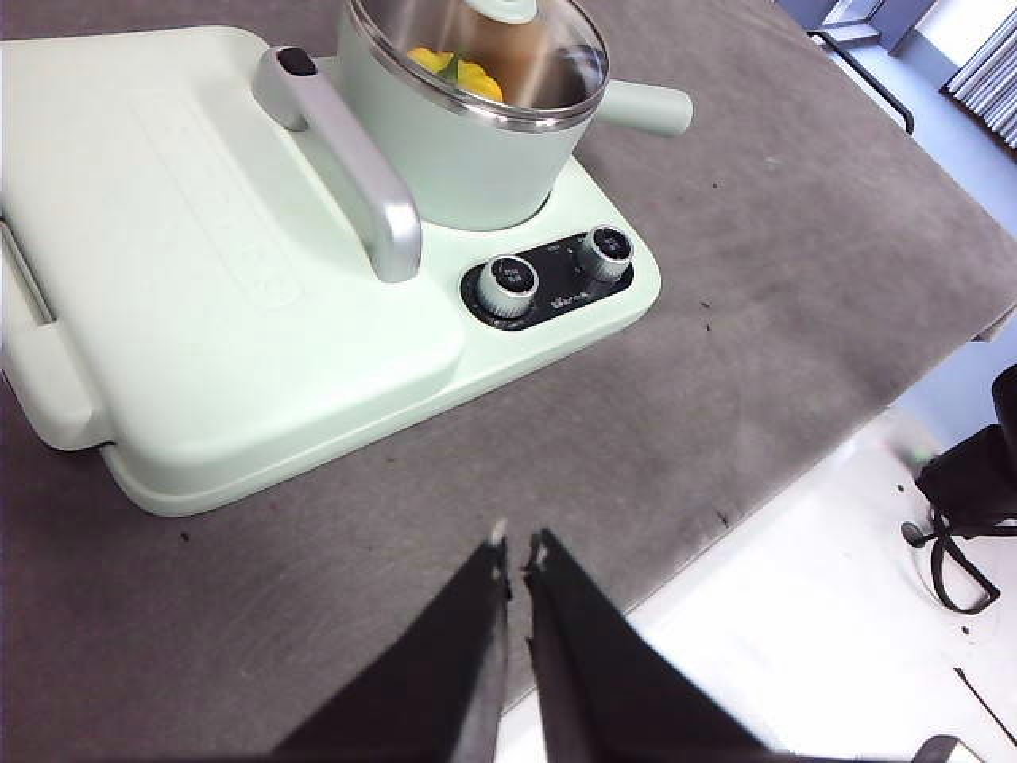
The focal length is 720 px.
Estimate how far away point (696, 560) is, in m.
0.45
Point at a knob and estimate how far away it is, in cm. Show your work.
Location: (506, 285)
Edges: (494, 313), (521, 259)
Size in pixels = sqrt((521 - 494)^2 + (313 - 259)^2) = 60 px
Actual size ≈ 3.7 cm
Distance = focal length * actual size / size in pixels = 720 * 3.7 / 60 = 44.4 cm
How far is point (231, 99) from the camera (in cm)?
38.9
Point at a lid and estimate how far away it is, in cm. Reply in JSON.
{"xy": [510, 62], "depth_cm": 44.9}
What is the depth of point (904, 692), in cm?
44.6
